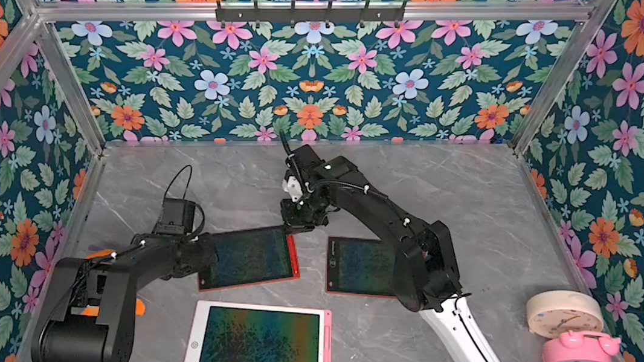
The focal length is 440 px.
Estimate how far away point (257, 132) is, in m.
1.235
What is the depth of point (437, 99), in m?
1.160
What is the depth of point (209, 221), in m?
1.070
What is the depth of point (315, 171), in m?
0.816
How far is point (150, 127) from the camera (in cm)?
122.7
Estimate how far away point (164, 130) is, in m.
1.233
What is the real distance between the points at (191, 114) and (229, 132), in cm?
11.6
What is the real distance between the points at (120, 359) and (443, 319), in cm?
46.6
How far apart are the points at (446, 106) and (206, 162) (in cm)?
66.0
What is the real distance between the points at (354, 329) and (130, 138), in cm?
80.2
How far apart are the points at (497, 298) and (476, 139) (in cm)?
49.9
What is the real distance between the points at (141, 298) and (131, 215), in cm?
23.7
